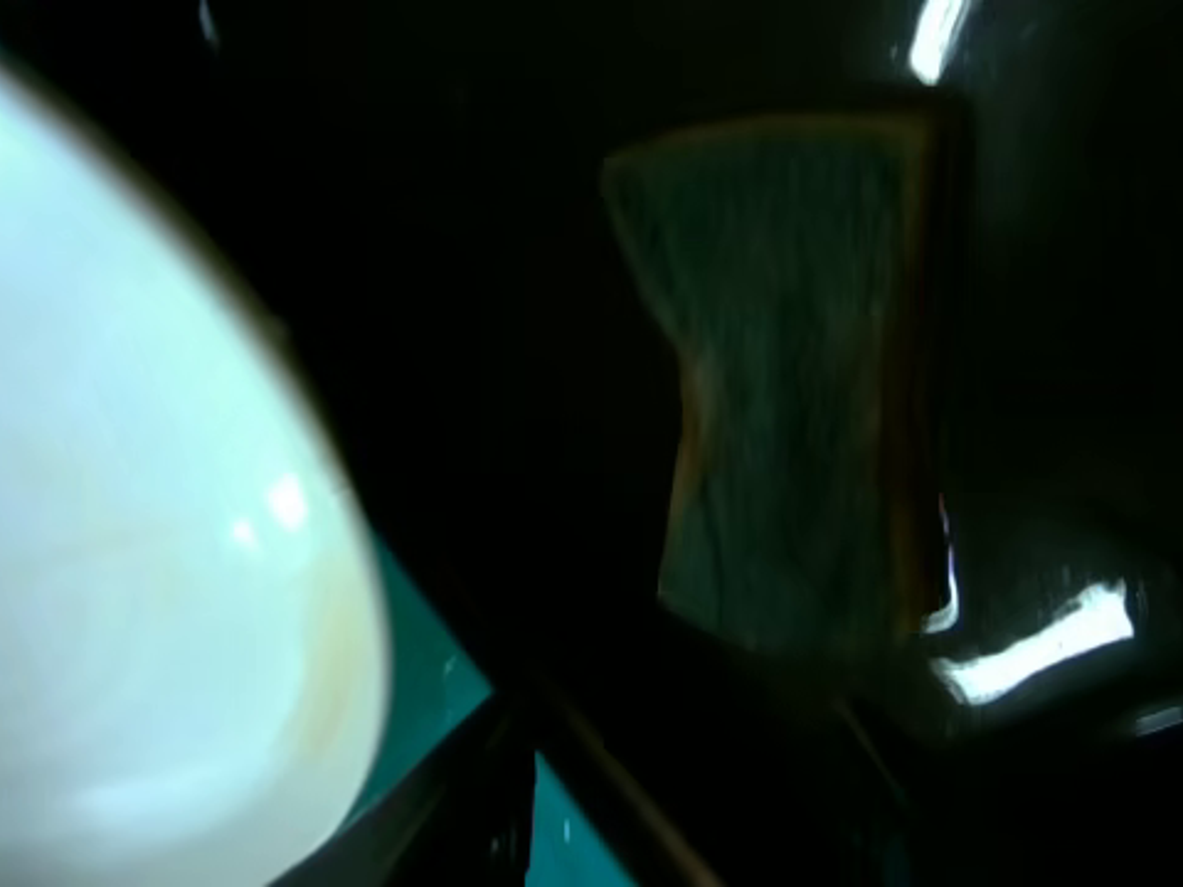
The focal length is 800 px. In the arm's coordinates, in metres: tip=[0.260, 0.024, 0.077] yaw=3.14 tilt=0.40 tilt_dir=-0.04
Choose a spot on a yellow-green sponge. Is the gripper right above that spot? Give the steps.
Yellow-green sponge: at (794, 370)
Spot straight below the gripper: (825, 480)
Error right in the picture ≈ -0.008 m
Error up in the picture ≈ 0.022 m
Picture right, in the arm's axes = (cos(yaw), sin(yaw)) = (cos(3.14), sin(3.14)) = (-1.000, 0.002)
Picture up, in the arm's axes = (-sin(yaw), cos(yaw)) = (-0.002, -1.000)
Move = error right × picture right + error up × picture up = -0.008 × (-1.000, 0.002) + 0.022 × (-0.002, -1.000) = (0.008, -0.022) m
New position = tip + move = (0.260, 0.024) + (0.008, -0.022) = (0.268, 0.002) m
Distance to move = √(0.008² + (-0.022)²) = 0.023 m
Lined up (within 0.02 m)? 0.023 ≥ 0.02, so no
